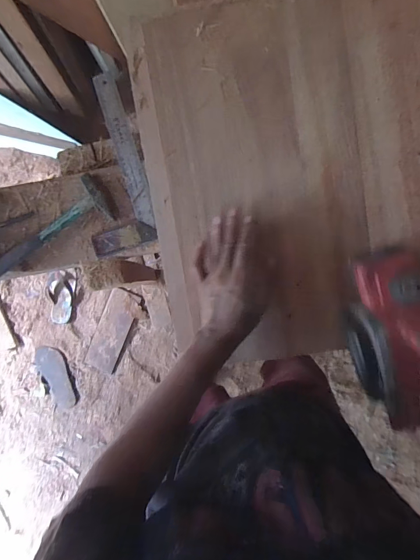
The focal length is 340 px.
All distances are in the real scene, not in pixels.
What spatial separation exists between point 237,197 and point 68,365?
43.78 inches

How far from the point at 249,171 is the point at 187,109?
0.13 meters

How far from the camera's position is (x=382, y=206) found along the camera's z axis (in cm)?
48.6

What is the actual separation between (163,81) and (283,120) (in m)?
0.18

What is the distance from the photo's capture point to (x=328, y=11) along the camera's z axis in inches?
18.35

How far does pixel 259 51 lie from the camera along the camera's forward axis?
475 millimetres

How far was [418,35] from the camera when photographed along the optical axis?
45.7cm

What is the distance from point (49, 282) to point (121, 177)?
868 mm

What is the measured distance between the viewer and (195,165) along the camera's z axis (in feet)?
1.65

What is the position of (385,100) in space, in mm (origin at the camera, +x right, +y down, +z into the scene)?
(247, -252, 471)

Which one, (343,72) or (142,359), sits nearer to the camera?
(343,72)

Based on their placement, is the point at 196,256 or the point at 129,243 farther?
the point at 129,243

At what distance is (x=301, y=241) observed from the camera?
50.2cm

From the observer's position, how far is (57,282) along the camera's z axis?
51.19 inches

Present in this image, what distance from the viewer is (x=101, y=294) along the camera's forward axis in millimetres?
1338

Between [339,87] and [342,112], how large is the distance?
3.3 cm

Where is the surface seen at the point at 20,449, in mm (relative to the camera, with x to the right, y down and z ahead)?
(-766, 684, 1356)

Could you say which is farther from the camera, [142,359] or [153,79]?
[142,359]

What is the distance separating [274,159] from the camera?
0.49 metres

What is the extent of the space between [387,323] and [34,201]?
59.7cm

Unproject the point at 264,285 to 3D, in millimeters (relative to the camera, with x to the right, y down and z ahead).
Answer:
(77, 8, 469)
